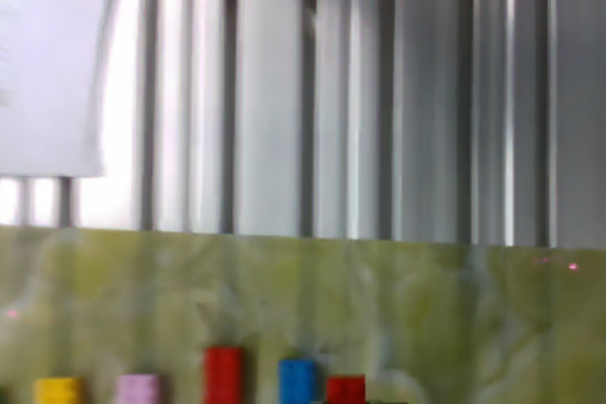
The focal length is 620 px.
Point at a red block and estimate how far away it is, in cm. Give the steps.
Pixel: (223, 357)
Edge pixels: (205, 395), (241, 395)
Size in pixels = 241 - 205 = 36 px
Physical size ≈ 1.6 cm
Distance = focal length × physical size / size in pixels = 620 × 1.6 / 36 = 27.6 cm
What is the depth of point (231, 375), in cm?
29.1
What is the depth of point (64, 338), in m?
0.301
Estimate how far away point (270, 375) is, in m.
0.303
